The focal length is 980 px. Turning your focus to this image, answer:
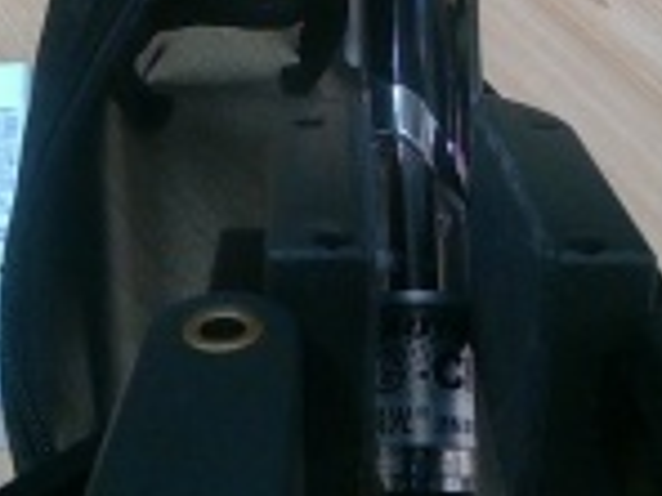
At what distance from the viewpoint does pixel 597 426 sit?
0.08 m

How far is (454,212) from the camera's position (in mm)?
112

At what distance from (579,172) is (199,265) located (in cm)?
15.4

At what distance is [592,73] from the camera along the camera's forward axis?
0.27m

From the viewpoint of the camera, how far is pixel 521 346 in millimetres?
83

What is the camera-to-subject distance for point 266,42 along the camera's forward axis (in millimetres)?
261

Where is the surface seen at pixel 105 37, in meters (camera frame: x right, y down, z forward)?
(-0.041, -0.038, 0.174)

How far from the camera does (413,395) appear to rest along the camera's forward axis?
98 millimetres

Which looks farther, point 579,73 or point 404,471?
point 579,73

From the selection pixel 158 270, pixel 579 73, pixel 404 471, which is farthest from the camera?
pixel 579 73

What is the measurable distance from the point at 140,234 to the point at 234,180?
0.03 metres

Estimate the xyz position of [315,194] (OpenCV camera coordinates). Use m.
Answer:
(-0.001, -0.005, 0.087)

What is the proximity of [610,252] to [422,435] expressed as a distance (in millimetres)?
30

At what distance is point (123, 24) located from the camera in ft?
0.58

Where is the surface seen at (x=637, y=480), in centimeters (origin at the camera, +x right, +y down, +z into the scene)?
(2.3, 1.8, 7.7)

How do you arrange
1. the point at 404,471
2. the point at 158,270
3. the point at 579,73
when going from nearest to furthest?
the point at 404,471
the point at 158,270
the point at 579,73

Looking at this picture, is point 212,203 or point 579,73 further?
point 579,73

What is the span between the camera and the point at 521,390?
0.08 m

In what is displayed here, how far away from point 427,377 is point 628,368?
0.03 meters

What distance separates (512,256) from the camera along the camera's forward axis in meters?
0.09
